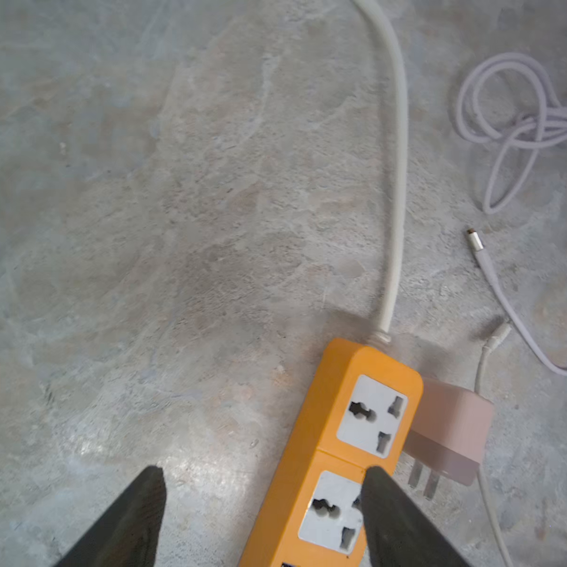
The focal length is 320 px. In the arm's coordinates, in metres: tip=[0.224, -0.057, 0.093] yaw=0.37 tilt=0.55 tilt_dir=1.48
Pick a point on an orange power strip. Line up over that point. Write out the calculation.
Orange power strip: pixel (361, 402)
Where the gripper would land: (226, 399)
Error right in the picture ≈ 0.064 m
Error up in the picture ≈ 0.002 m
Picture right, in the arm's axes = (cos(yaw), sin(yaw)) = (cos(0.37), sin(0.37)) = (0.932, 0.362)
Picture up, in the arm's axes = (-sin(yaw), cos(yaw)) = (-0.362, 0.932)
Move = error right · picture right + error up · picture up = 0.064 · (0.932, 0.362) + 0.002 · (-0.362, 0.932) = (0.059, 0.025) m
Target = tip + move = (0.224, -0.057) + (0.059, 0.025) = (0.283, -0.032) m
Distance to move = √(0.059² + 0.025²) = 0.064 m
Lined up before the move (within 0.02 m)? 0.064 ≥ 0.02, so no
